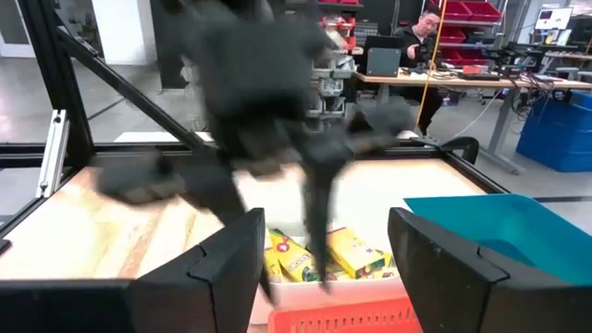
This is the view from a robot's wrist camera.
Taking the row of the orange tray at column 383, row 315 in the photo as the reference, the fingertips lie above it.
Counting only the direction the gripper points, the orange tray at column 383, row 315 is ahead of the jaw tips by 9.5cm.
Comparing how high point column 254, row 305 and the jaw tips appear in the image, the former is lower.
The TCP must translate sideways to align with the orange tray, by 6.2cm right.
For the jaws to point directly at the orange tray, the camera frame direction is down.
